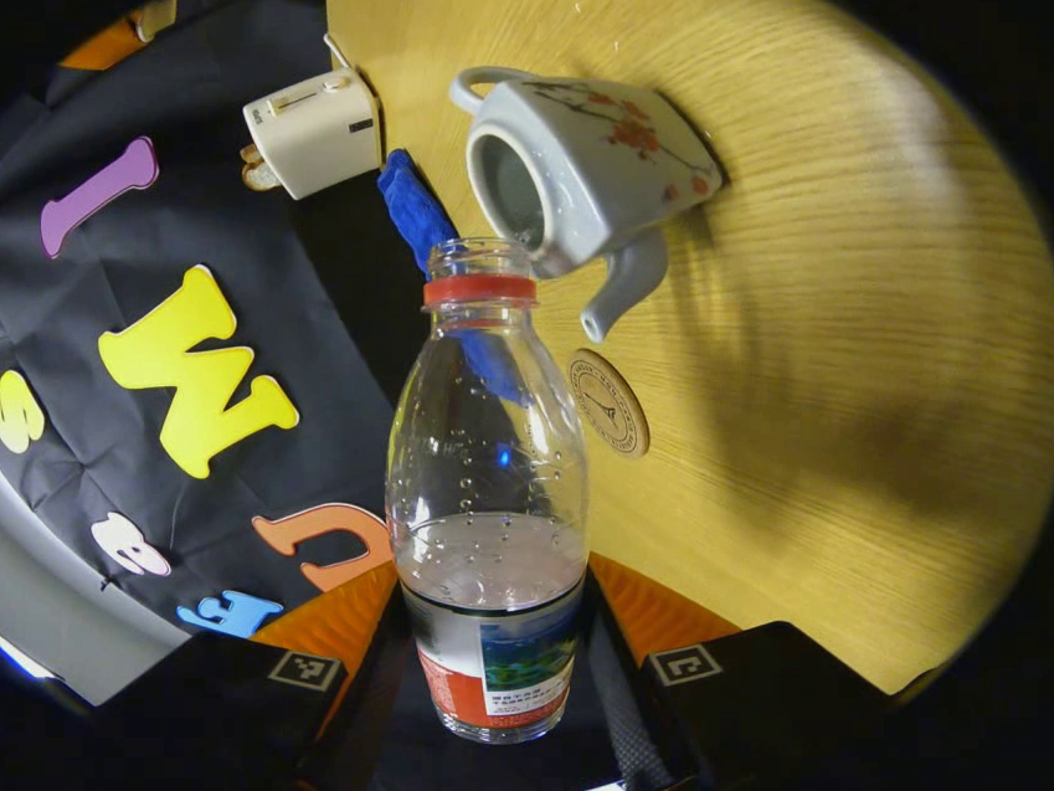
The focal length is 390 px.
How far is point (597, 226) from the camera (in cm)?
8.0
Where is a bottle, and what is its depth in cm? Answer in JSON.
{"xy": [487, 474], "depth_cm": 8.9}
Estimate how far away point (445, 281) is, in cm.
9.3
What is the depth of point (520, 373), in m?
0.096
